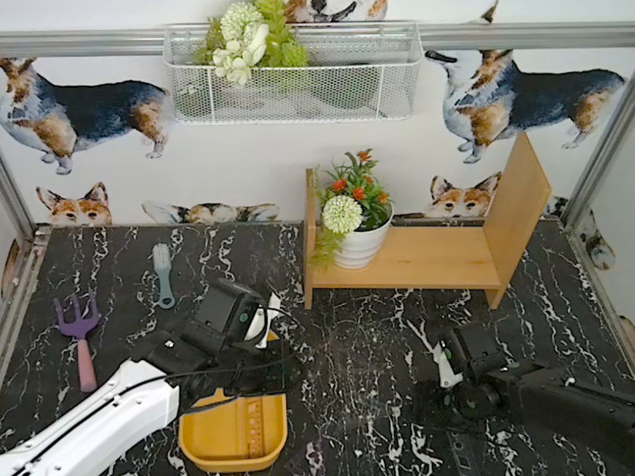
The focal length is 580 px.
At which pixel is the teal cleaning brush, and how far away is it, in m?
(162, 254), 1.179 m
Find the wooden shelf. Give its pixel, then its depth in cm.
(413, 257), 107.9 cm
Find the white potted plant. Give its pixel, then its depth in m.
(361, 246), 0.988 m
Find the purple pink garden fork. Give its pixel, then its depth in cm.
(80, 323), 108.1 cm
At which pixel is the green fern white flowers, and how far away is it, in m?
(248, 37), 0.802 m
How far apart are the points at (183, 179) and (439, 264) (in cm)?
54.1
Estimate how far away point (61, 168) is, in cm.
115.8
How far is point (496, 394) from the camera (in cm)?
69.0
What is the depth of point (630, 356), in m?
1.08
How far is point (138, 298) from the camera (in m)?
1.11
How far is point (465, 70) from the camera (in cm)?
101.9
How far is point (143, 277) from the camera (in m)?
1.16
